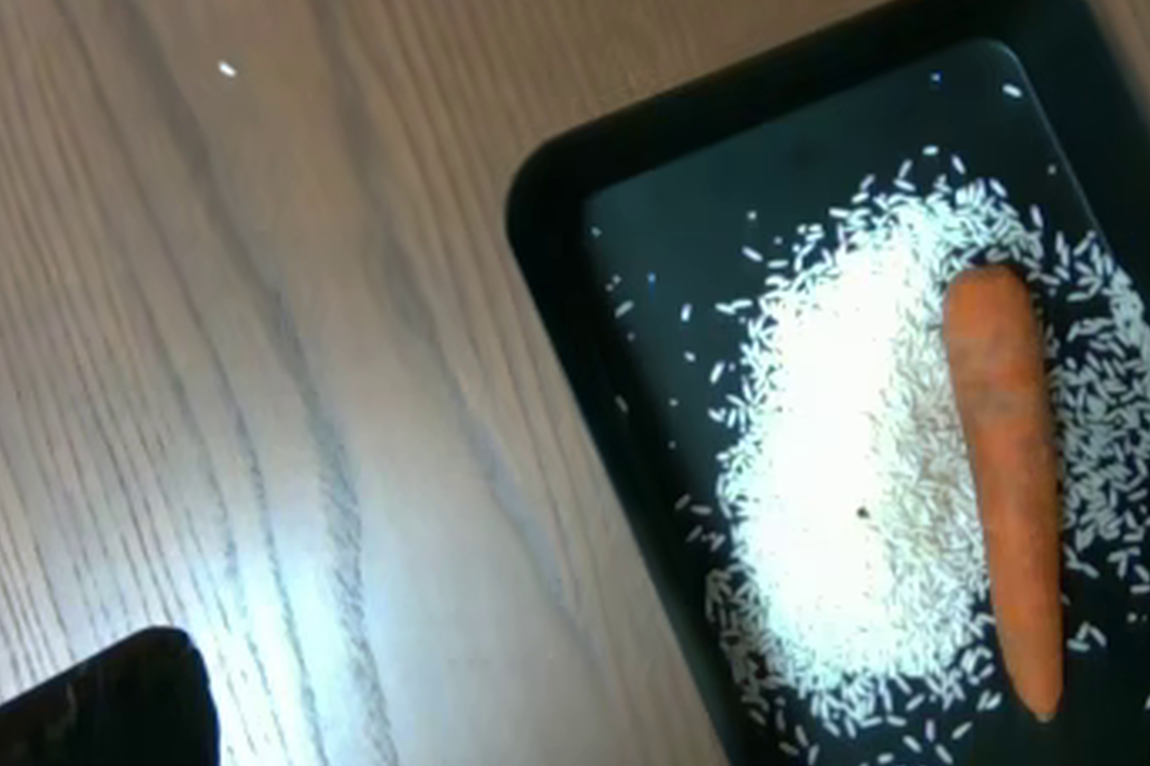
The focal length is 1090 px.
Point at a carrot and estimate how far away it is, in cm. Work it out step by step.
Position in the image: (994, 336)
Endpoints: (984, 270), (1048, 717)
Size in the image = sqrt((1048 - 984)^2 + (717 - 270)^2) = 452 px
True size: about 13.8 cm
Depth = focal length * true size / size in the image = 1090 * 13.8 / 452 = 33.3 cm
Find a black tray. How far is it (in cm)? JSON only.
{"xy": [720, 165], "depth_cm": 35.4}
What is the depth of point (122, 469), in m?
0.336
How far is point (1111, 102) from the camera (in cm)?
34.5
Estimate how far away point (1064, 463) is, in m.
0.346
